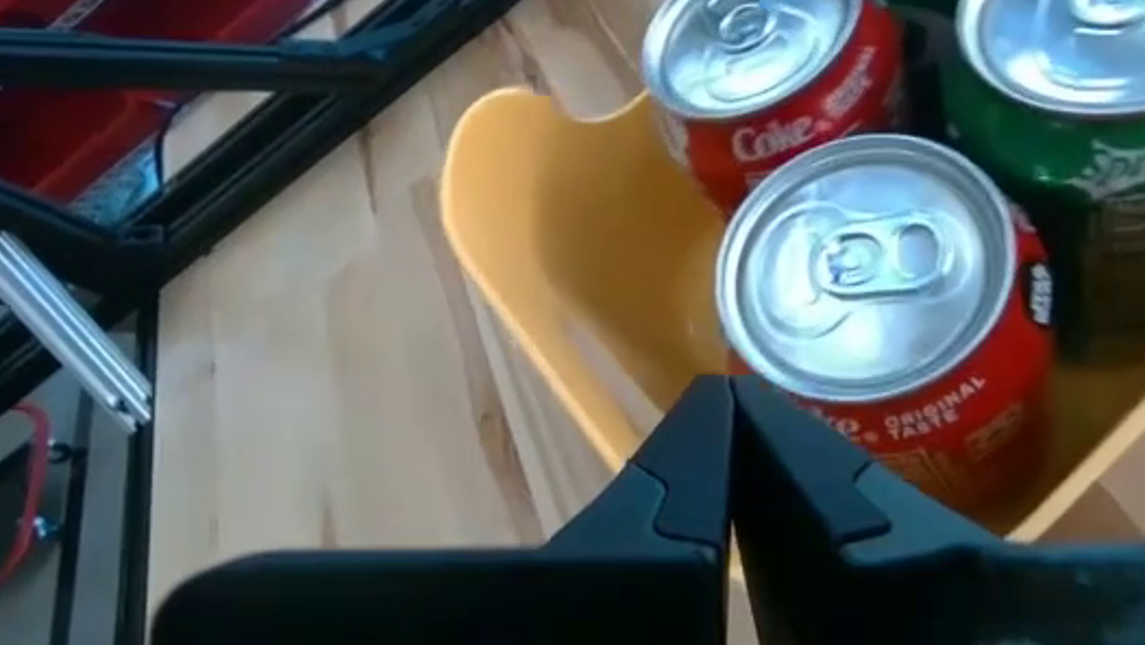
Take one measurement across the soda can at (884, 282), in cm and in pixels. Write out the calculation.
Actual span: about 6.6 cm
Edge pixels: (752, 192), (1041, 389)
Span in pixels = sqrt((1041 - 752)^2 + (389 - 192)^2) = 350 px
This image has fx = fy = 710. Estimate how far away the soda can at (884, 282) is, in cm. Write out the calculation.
Distance from the camera = focal length * actual span / span in pixels = 710 * 6.6 / 350 = 13.4 cm
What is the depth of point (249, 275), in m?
0.458
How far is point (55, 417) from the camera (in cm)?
207.1
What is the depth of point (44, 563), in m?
1.877
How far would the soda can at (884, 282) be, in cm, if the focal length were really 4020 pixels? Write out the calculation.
Distance from the camera = focal length * actual span / span in pixels = 4020 * 6.6 / 350 = 75.8 cm
